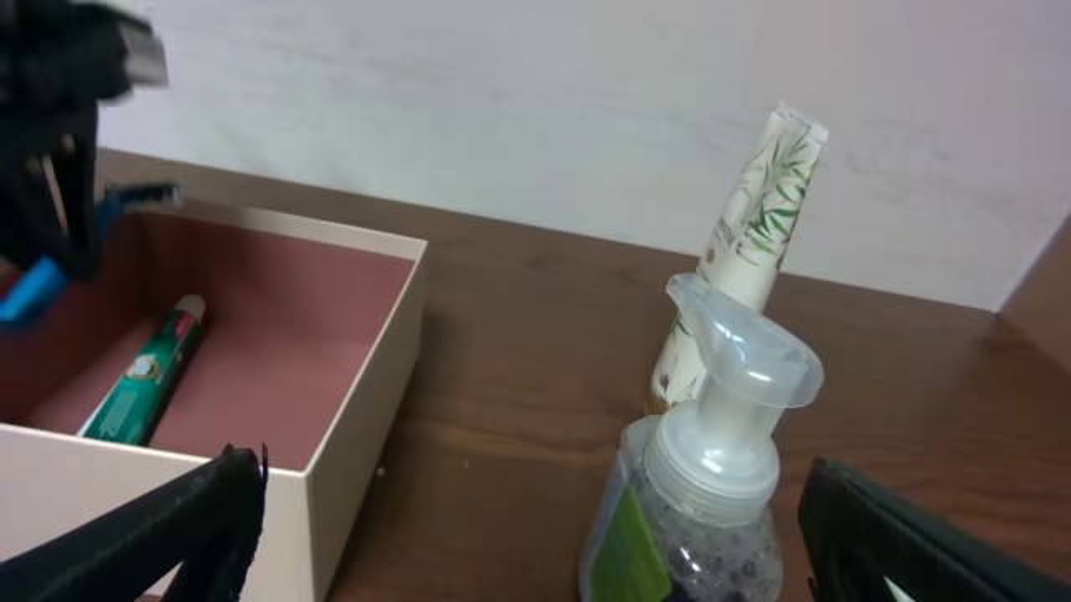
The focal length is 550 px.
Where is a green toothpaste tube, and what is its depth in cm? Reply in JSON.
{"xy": [121, 423], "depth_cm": 27.5}
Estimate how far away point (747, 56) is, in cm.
51.8
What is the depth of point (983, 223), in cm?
58.7
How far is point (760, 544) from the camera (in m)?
0.164
